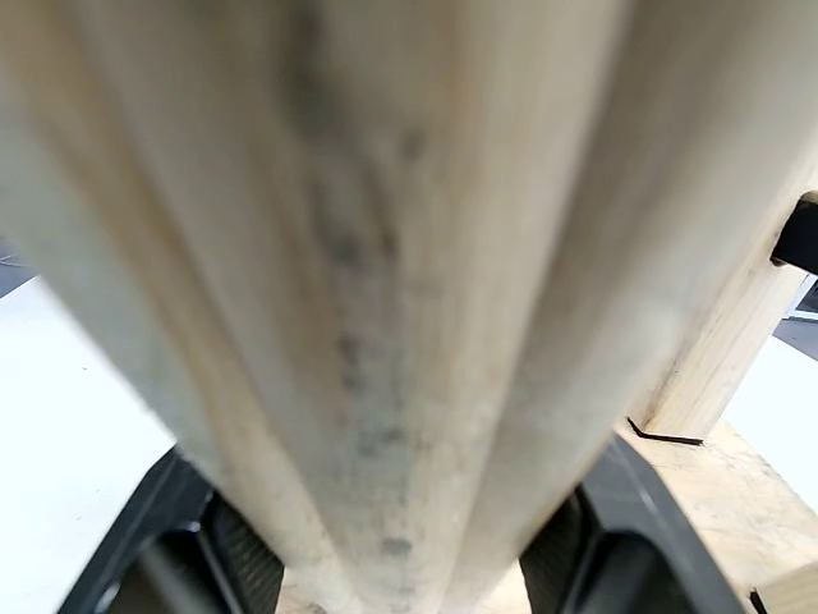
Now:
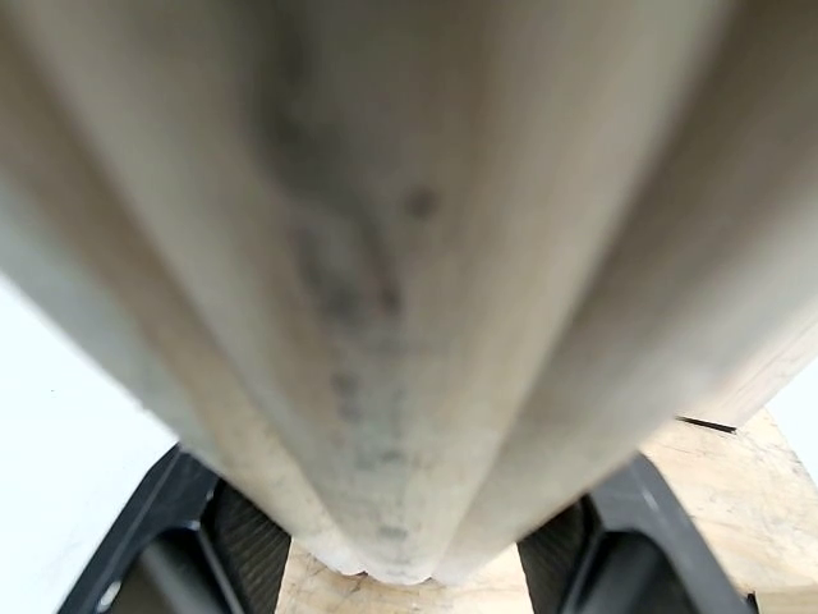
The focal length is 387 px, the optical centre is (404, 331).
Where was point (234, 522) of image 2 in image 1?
on the gripper
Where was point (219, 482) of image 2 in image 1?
on the gripper
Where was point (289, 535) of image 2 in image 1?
on the gripper
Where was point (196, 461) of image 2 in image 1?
on the gripper
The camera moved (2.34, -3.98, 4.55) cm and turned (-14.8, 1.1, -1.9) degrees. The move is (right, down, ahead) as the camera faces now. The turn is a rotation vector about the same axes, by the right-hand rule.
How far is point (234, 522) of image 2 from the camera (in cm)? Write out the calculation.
Match in image 1: it moves with the camera, so can't triangulate
Estimated depth ≈ 6.0 cm
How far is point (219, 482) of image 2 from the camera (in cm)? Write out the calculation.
Match in image 1: it moves with the camera, so can't triangulate
Estimated depth ≈ 5.8 cm
